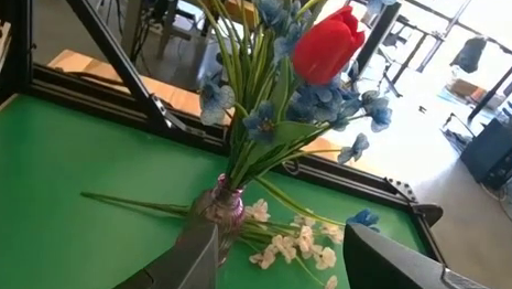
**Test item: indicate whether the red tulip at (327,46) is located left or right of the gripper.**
right

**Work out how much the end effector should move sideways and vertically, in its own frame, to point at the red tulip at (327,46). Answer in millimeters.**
right: 31 millimeters and up: 56 millimeters

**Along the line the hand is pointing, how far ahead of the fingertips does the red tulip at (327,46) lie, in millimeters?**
128 millimeters

